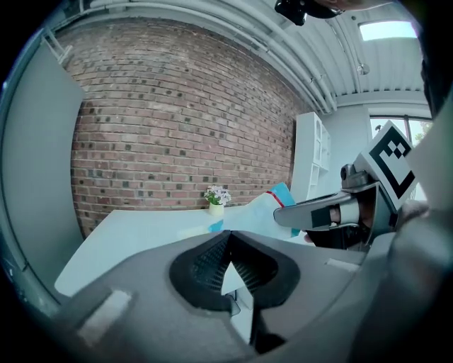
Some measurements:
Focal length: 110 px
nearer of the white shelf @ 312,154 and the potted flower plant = the potted flower plant
